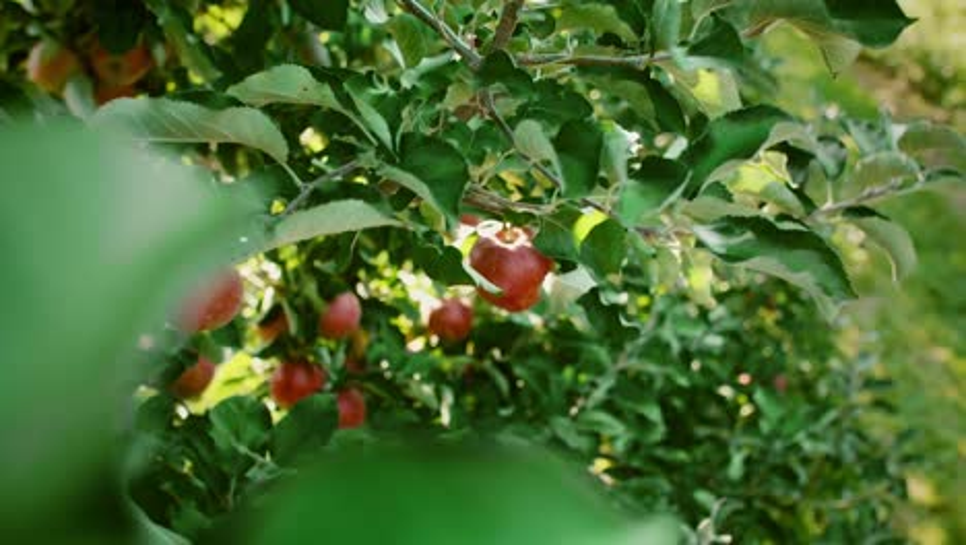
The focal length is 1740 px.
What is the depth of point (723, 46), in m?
1.13
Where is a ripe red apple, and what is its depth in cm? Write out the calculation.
Pixel: (510, 269)
Endpoints: (494, 236), (531, 306)
Size in the image = √((531 − 494)² + (306 − 236)²) = 79 px
True size ≈ 6.0 cm
Depth = focal length × true size ÷ size in the image = 1740 × 6.0 ÷ 79 = 132.2 cm
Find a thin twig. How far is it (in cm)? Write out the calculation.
Pixel: (593, 60)
Endpoints: (517, 60), (669, 58)
Size in the image = √((669 − 517)² + (60 − 58)²) = 152 px
True size ≈ 10.4 cm
Depth = focal length × true size ÷ size in the image = 1740 × 10.4 ÷ 152 = 119.1 cm
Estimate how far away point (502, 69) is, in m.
1.15
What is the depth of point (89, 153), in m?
0.58
